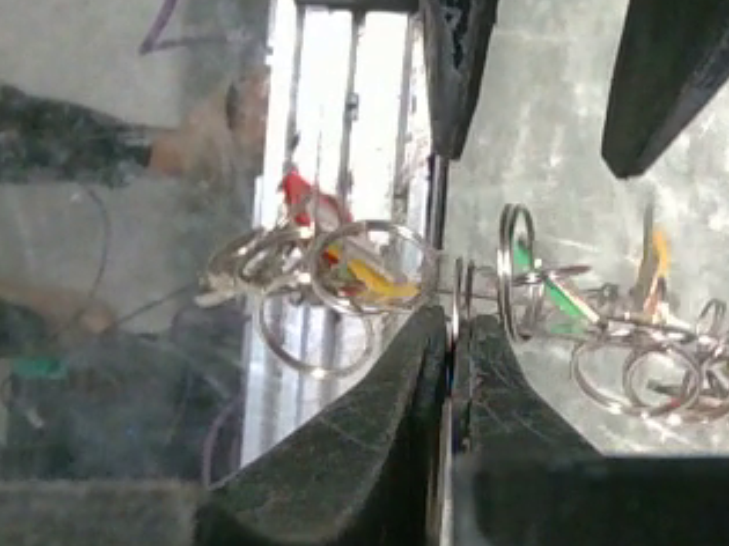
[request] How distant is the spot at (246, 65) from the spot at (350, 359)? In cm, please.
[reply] 17.2
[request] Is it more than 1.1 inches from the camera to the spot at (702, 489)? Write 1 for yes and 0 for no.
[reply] 1
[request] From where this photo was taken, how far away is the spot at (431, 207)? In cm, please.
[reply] 46.4
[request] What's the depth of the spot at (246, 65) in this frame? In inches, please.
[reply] 20.0
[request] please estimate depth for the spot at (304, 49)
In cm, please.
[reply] 48.0
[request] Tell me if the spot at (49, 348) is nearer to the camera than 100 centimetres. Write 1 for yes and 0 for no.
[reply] 1
